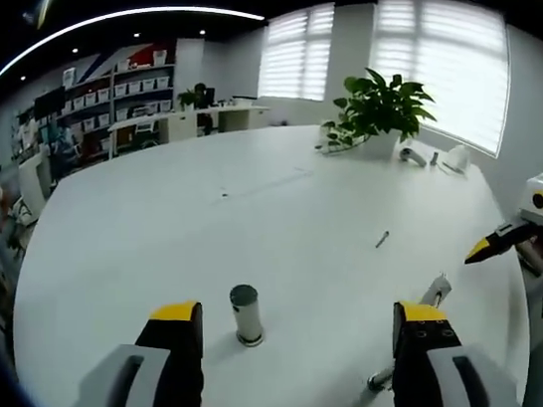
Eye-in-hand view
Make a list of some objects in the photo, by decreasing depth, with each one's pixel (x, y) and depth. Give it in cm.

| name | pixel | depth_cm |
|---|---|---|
| white storage bin | [164, 105] | 362.9 |
| white storage bin | [162, 82] | 331.9 |
| white storage bin | [147, 85] | 309.4 |
| white storage bin | [133, 87] | 287.9 |
| white window blind | [296, 46] | 272.6 |
| green potted plant | [187, 99] | 246.6 |
| white desk | [179, 125] | 222.6 |
| green potted plant | [380, 110] | 66.2 |
| silver metal cylinder | [244, 300] | 12.7 |

